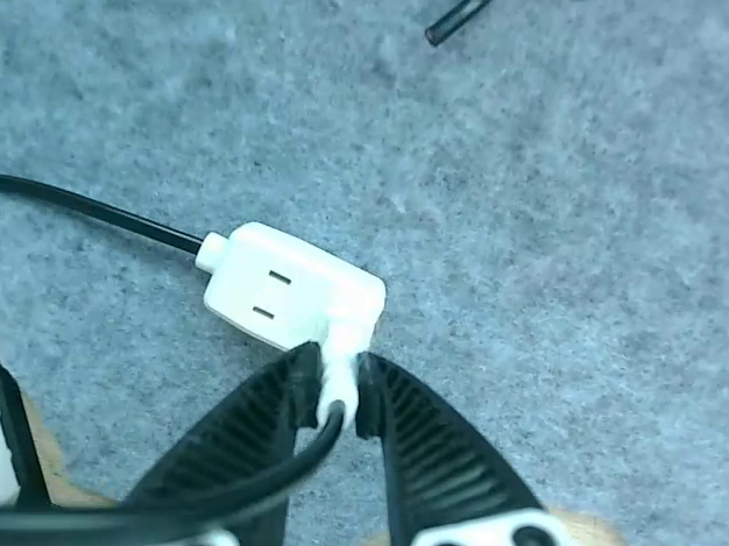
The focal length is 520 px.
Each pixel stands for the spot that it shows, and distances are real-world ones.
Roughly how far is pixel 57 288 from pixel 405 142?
98 mm

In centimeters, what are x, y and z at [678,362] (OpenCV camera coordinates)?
(8.5, 2.4, 14.1)

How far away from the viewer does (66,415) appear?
15.8 cm

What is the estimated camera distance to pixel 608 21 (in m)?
0.109

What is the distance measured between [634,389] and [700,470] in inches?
1.53

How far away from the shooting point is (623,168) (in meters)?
0.121

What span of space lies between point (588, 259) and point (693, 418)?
0.202 ft

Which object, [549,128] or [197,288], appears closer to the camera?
[549,128]

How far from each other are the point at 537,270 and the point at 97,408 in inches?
5.14

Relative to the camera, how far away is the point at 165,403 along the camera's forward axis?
154 millimetres

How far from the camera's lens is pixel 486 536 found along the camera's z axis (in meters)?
0.079

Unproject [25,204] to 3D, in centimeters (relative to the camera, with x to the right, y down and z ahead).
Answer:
(-8.3, -1.7, 13.2)

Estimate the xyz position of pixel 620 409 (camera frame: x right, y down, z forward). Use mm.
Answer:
(72, 39, 147)

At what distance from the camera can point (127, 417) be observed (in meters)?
0.157

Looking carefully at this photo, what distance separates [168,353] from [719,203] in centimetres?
14.6

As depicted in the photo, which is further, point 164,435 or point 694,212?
point 164,435

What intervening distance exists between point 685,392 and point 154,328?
0.147 meters

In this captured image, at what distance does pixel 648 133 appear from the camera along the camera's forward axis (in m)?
0.118

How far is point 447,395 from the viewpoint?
14.8 centimetres

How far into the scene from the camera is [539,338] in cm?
13.9

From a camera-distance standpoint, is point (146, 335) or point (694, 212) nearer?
point (694, 212)
